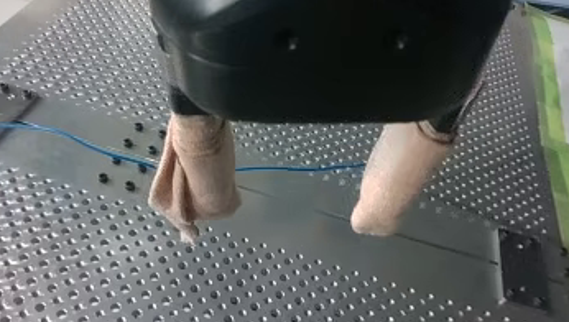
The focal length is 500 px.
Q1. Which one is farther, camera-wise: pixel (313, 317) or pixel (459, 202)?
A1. I'd go with pixel (459, 202).

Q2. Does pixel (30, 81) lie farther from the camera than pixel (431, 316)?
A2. Yes.

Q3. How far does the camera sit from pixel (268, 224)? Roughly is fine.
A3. 542 mm from the camera.

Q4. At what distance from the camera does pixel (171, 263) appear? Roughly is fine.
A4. It's about 485 mm away.

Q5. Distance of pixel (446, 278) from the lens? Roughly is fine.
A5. Somewhere near 537 mm.

